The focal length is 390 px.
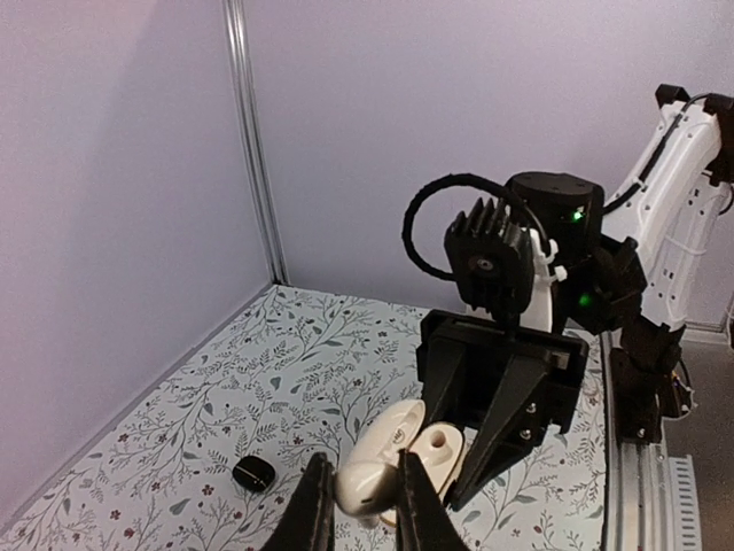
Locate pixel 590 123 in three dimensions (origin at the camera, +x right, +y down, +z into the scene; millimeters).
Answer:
(368, -238, 534)

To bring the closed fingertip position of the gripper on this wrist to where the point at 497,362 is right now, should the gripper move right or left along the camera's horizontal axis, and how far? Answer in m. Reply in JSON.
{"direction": "right", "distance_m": 0.071}

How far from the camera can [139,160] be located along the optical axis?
0.572m

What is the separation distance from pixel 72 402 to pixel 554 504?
2.280 ft

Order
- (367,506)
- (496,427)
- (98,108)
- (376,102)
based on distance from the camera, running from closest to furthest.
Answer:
(367,506)
(496,427)
(98,108)
(376,102)

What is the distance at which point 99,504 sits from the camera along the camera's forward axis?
1.275ft

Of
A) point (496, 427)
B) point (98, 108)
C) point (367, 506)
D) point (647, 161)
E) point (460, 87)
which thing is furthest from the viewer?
point (460, 87)

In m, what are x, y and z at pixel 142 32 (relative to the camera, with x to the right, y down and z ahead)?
(-0.382, -0.410, 0.517)

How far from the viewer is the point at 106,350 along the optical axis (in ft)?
1.777

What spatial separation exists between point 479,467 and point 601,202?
198 mm

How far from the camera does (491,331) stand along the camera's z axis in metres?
0.208

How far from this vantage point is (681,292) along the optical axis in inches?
14.05

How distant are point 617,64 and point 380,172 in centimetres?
47.5

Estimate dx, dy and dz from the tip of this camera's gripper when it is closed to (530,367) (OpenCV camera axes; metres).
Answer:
(0.082, -0.004, 0.083)

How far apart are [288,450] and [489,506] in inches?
10.62

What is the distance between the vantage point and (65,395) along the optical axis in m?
0.468

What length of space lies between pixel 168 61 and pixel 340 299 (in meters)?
0.586

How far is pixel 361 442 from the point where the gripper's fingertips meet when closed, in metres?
0.058

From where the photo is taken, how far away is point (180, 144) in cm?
64.9

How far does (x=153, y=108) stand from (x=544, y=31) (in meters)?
0.667

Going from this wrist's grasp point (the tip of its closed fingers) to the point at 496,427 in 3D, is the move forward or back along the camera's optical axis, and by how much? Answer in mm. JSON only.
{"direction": "forward", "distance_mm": 68}

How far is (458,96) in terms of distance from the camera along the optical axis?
2.004ft

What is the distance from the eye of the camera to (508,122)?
0.594 meters

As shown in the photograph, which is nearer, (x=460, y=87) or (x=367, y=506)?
(x=367, y=506)

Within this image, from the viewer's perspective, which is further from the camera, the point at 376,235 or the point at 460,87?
the point at 376,235

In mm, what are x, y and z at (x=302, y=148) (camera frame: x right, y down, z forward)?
(-129, -254, 787)

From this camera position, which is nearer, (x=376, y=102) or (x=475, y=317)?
(x=475, y=317)
